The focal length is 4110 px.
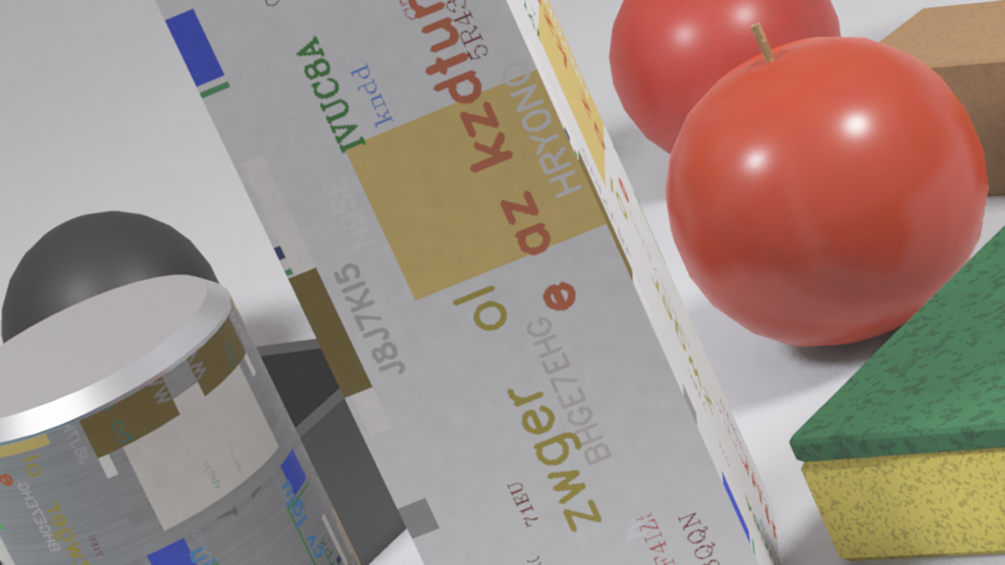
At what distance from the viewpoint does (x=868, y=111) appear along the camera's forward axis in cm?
101.2

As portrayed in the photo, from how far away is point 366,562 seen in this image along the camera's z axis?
3.447 ft

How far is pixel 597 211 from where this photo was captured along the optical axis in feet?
2.876

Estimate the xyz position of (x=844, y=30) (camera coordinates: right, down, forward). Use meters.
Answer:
(0.108, -0.080, 1.298)

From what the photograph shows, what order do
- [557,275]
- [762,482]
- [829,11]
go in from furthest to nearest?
[829,11]
[762,482]
[557,275]

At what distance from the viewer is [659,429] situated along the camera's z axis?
0.893 meters

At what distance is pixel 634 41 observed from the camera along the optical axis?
1195 millimetres

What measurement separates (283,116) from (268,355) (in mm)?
246

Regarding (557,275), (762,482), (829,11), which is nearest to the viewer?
(557,275)

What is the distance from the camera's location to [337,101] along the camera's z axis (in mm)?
869

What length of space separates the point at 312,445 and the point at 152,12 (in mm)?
709

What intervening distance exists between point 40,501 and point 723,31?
1.111 feet

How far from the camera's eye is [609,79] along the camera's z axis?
1356 millimetres

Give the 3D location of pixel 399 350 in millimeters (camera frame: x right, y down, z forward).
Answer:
(-22, 15, 888)

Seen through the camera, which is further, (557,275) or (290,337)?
(290,337)

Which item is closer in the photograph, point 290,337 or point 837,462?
point 837,462

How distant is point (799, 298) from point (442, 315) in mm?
159

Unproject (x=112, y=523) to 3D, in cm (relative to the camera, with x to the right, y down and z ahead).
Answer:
(-8.6, 5.4, 91.1)

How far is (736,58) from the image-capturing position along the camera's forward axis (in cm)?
118.1

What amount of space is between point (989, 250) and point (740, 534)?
11.6cm

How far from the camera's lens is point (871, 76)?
102.0 cm

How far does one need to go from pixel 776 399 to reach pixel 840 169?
0.219 ft

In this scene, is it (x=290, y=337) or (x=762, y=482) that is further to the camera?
(x=290, y=337)
